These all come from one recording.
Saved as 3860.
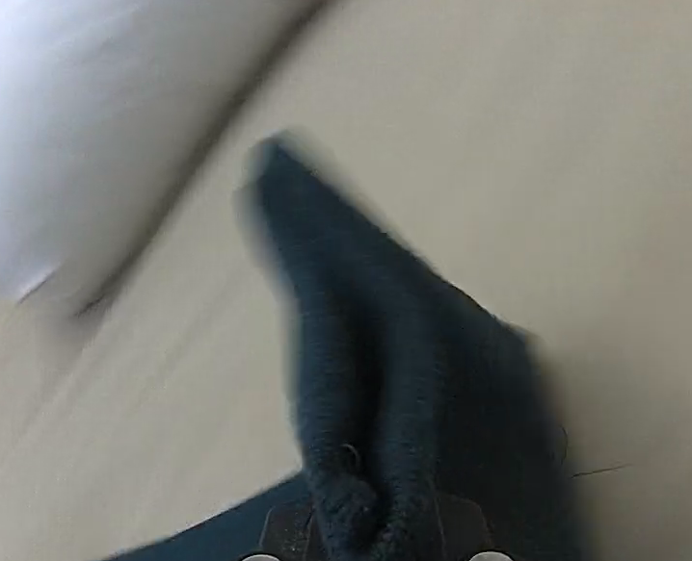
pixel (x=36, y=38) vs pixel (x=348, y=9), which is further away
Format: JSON {"answer": "pixel (x=348, y=9)"}
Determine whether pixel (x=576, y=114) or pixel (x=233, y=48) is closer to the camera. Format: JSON {"answer": "pixel (x=576, y=114)"}
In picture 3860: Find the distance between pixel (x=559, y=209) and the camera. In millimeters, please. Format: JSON {"answer_mm": 262}
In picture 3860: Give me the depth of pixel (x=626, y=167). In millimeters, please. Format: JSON {"answer_mm": 247}
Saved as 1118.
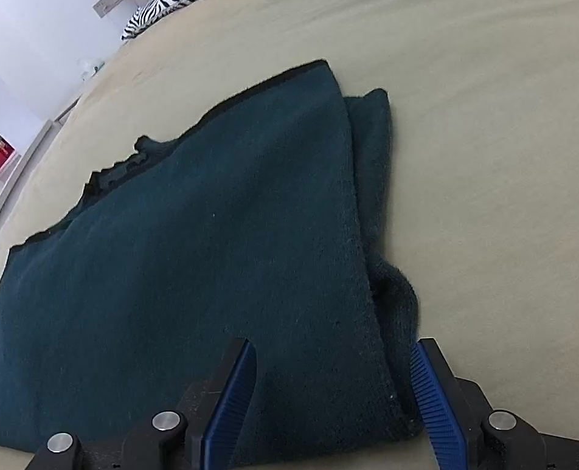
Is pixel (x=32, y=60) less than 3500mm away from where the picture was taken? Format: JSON {"answer": true}
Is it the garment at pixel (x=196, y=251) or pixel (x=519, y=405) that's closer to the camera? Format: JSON {"answer": "pixel (x=519, y=405)"}
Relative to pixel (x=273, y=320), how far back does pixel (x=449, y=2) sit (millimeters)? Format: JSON {"answer_mm": 163}
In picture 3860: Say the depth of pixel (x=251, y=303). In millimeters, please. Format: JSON {"answer_mm": 378}
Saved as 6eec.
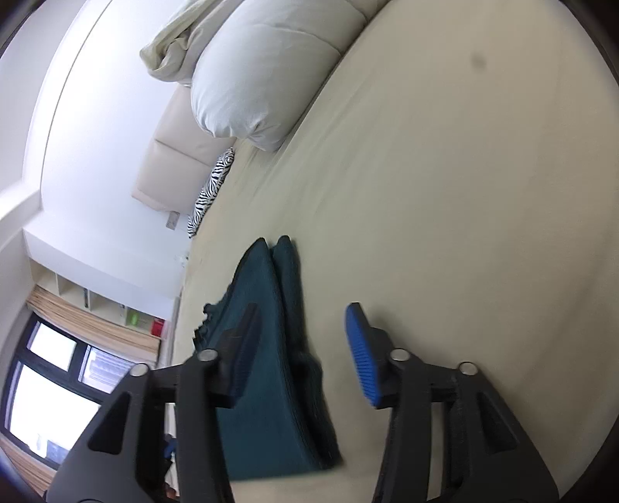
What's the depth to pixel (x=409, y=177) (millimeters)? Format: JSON {"answer_mm": 133}
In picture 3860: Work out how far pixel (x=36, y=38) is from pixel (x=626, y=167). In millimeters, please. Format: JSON {"answer_mm": 415}
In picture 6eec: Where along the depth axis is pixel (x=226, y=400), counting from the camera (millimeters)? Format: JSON {"answer_mm": 62}
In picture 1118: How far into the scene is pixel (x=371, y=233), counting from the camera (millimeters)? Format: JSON {"answer_mm": 172}
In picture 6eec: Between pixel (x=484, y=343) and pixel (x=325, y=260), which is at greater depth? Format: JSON {"answer": "pixel (x=325, y=260)"}
